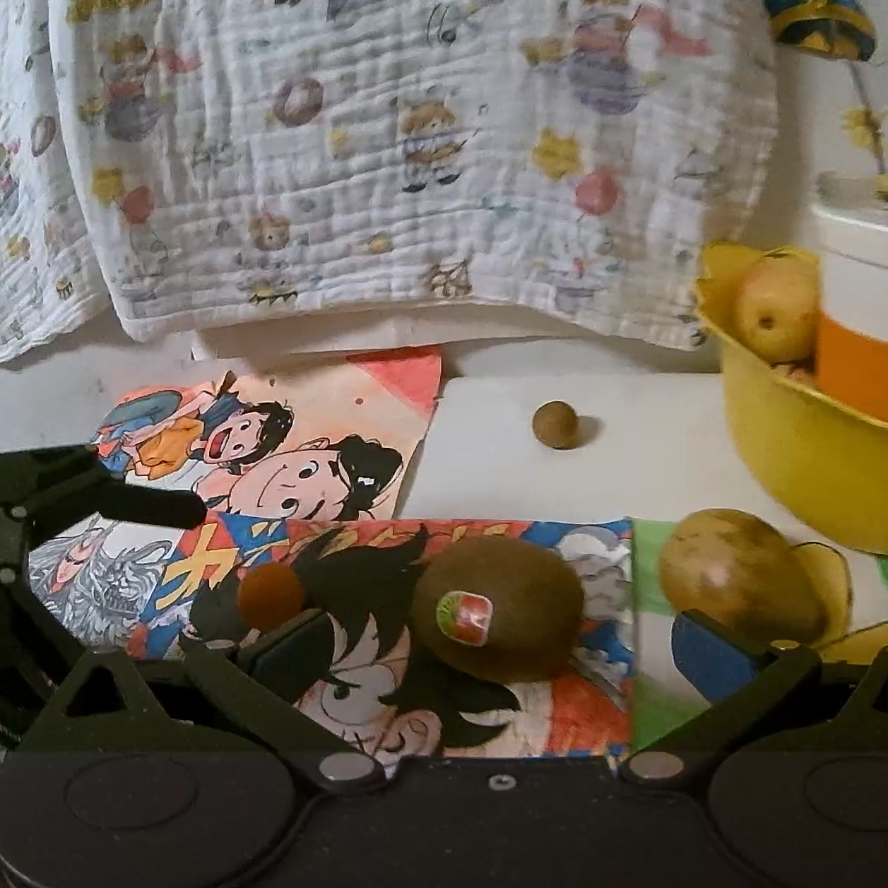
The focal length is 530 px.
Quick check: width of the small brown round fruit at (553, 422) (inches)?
Side to side, the width of the small brown round fruit at (553, 422) is about 1.1 in.
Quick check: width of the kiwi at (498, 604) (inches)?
Side to side, the width of the kiwi at (498, 604) is about 2.5 in.
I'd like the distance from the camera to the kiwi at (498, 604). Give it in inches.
The camera sees the kiwi at (498, 604) at a depth of 7.1 in.
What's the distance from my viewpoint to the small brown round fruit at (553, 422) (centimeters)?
The distance between the lens and the small brown round fruit at (553, 422) is 30.5 cm.
